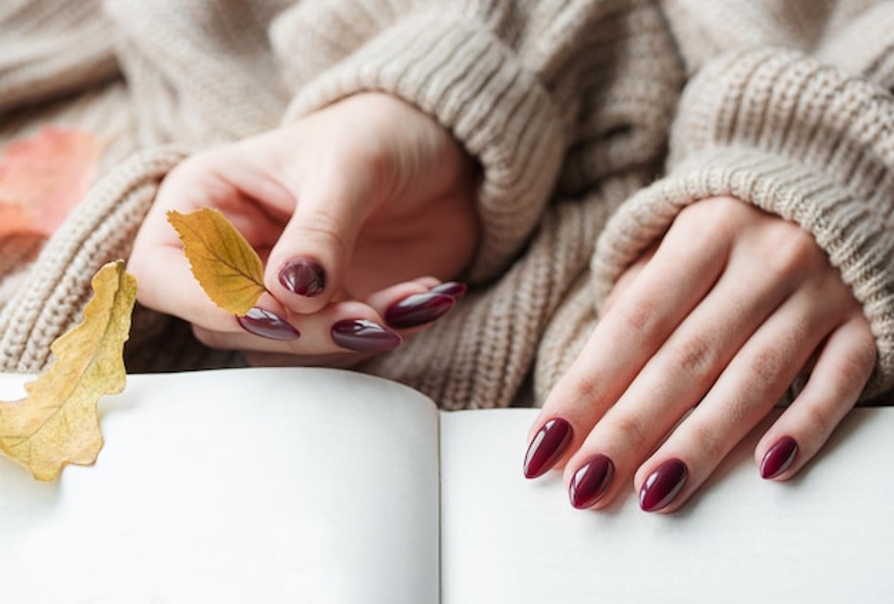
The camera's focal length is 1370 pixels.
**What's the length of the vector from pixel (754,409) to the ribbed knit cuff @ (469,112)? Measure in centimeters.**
15.0 centimetres

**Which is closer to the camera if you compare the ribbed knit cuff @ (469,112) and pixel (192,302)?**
pixel (192,302)

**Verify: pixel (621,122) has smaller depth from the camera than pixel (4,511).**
no

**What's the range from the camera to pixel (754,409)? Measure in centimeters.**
41.0 centimetres

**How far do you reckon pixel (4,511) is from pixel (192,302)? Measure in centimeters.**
8.3 centimetres

